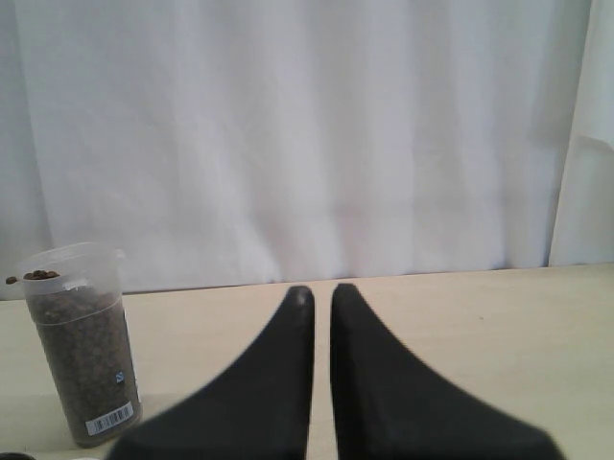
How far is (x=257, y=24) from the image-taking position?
23.96 inches

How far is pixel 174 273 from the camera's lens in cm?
72.2

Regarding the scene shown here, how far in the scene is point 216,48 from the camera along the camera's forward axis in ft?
2.025

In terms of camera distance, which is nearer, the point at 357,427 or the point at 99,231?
the point at 357,427

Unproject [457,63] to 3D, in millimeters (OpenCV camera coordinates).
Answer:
(200, -195, 631)

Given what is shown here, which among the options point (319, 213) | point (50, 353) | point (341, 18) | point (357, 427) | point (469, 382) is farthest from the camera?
point (319, 213)

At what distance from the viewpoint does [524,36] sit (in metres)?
0.623

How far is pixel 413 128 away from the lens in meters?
0.658

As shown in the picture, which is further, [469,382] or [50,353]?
[469,382]

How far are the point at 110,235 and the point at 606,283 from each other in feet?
2.308

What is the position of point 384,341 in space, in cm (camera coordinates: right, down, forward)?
(1.4, 2.4, 8.7)

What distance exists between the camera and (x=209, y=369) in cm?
52.6

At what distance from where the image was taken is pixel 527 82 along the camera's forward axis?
0.643 meters

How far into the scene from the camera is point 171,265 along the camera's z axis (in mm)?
717

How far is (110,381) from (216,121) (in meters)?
0.358

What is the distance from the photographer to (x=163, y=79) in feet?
2.060

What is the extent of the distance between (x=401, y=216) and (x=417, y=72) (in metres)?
0.204

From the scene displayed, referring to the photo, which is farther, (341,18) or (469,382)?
(341,18)

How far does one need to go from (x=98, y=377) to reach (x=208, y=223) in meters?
0.310

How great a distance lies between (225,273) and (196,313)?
0.287 ft

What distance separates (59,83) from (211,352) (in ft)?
1.317

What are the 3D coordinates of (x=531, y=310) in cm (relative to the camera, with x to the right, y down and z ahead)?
(28.3, 12.5, 60.0)

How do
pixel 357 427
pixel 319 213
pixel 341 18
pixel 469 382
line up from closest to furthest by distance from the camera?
pixel 357 427, pixel 469 382, pixel 341 18, pixel 319 213
